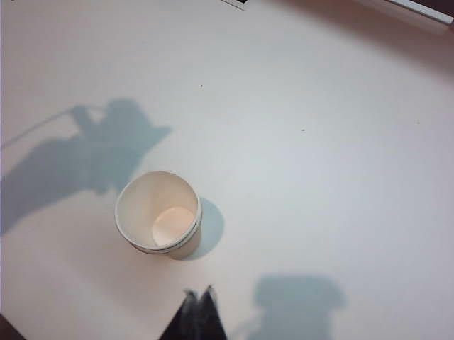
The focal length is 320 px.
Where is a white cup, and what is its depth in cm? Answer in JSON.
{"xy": [158, 208], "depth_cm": 38.7}
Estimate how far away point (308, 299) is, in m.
0.358
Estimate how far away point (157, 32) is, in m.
0.539
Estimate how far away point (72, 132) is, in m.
0.461
